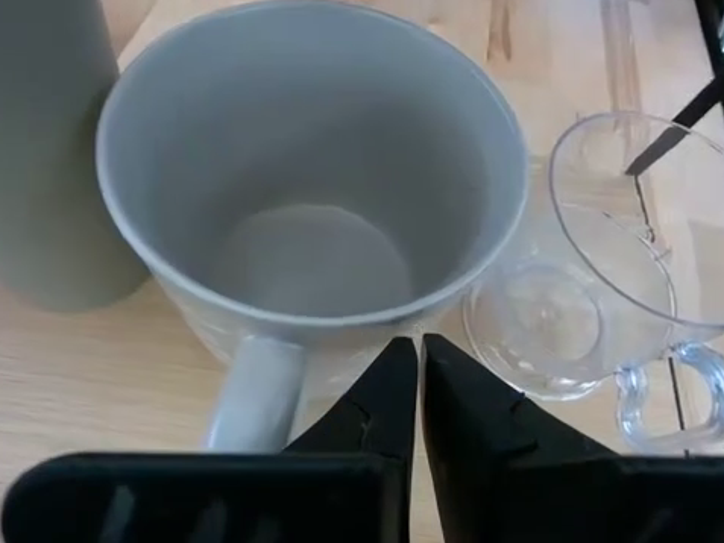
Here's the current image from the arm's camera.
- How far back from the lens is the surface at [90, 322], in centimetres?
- About 18.4 centimetres.
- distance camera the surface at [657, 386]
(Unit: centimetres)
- About 20.5 centimetres.
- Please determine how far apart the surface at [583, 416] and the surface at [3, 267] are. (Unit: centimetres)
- About 21.1 centimetres.
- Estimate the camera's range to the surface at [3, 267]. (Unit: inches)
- About 6.0 inches.
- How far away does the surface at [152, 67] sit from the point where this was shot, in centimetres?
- About 12.3 centimetres.
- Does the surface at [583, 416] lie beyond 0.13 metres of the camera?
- Yes.
